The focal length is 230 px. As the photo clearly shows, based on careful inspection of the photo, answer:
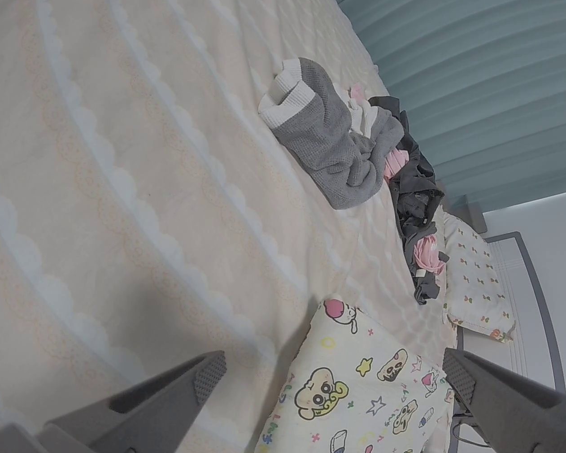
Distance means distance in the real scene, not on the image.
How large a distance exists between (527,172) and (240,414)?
6.134ft

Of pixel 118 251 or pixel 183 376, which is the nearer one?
pixel 183 376

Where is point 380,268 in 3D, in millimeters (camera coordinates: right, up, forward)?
(174, -76, 389)

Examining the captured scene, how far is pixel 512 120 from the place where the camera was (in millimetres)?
868

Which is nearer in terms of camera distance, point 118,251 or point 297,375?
point 118,251

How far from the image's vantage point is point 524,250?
0.861 meters

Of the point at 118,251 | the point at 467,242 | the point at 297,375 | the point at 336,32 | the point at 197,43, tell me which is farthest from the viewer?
the point at 467,242

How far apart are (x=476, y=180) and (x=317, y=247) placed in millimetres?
1594

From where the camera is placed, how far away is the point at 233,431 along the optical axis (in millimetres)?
145

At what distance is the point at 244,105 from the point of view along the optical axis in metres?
0.253

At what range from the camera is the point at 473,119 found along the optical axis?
1.003m

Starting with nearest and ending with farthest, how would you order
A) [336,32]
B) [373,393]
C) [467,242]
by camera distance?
[373,393] → [336,32] → [467,242]

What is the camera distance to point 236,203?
0.709 feet

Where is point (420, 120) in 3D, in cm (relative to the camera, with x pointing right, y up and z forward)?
(79.9, 65.9, 118.0)

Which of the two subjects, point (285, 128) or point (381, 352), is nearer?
point (381, 352)

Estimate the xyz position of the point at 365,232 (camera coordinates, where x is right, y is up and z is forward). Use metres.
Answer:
(0.139, -0.009, 0.380)

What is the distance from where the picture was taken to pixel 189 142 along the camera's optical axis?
0.197 meters

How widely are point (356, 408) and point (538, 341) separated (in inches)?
42.31

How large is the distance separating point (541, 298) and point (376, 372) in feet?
3.860

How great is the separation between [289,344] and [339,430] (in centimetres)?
9.4

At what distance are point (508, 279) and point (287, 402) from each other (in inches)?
52.85

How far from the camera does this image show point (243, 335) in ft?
0.605

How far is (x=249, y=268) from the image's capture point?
0.687ft
